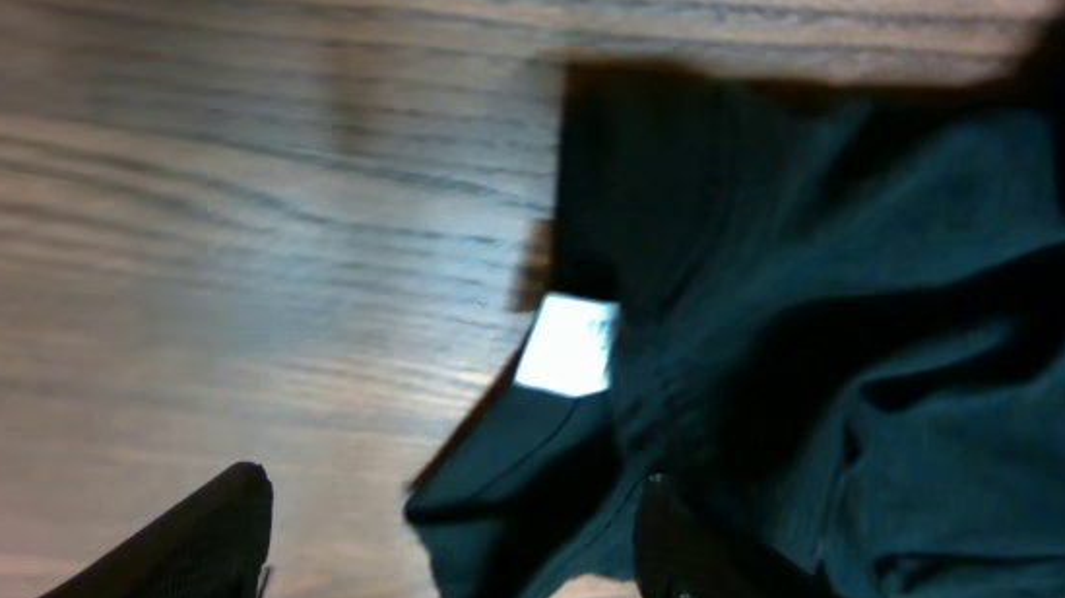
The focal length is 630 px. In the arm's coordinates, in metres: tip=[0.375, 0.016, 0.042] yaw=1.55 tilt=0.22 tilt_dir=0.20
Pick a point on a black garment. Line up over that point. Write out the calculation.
Black garment: at (829, 249)
Spot straight below the gripper: (443, 283)
Gap right in the image ≈ 0.077 m
Gap up in the image ≈ 0.013 m
Image right, in the arm's axes = (cos(yaw), sin(yaw)) = (cos(1.55), sin(1.55)) = (0.021, 1.000)
Image up, in the arm's axes = (-sin(yaw), cos(yaw)) = (-1.000, 0.021)
Move = gap right * image right + gap up * image up = 0.077 * (0.021, 1.000) + 0.013 * (-1.000, 0.021) = (-0.011, 0.077) m
Goal = tip + move = (0.375, 0.016) + (-0.011, 0.077) = (0.364, 0.093) m
Distance to move = sqrt((-0.011)^2 + 0.077^2) = 0.078 m
Lined up before moving (within 0.02 m)? 0.078 >= 0.02, so no
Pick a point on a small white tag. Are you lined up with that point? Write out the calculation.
Small white tag: at (565, 356)
Spot straight below the gripper: (443, 283)
Gap right in the image ≈ 0.027 m
Gap up in the image ≈ -0.015 m
Image right, in the arm's axes = (cos(yaw), sin(yaw)) = (cos(1.55), sin(1.55)) = (0.021, 1.000)
Image up, in the arm's axes = (-sin(yaw), cos(yaw)) = (-1.000, 0.021)
Move = gap right * image right + gap up * image up = 0.027 * (0.021, 1.000) + (-0.015) * (-1.000, 0.021) = (0.016, 0.027) m
Goal = tip + move = (0.375, 0.016) + (0.016, 0.027) = (0.391, 0.043) m
Distance to move = sqrt(0.016^2 + 0.027^2) = 0.031 m
Lined up (within 0.02 m)? 0.031 >= 0.02, so no
